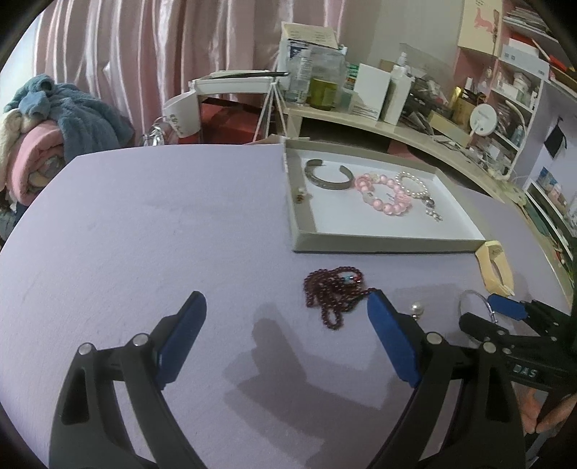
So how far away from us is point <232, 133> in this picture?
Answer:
roughly 56.2 cm
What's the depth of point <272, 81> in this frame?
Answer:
roughly 45.8 cm
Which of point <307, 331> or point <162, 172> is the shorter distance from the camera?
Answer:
point <307, 331>
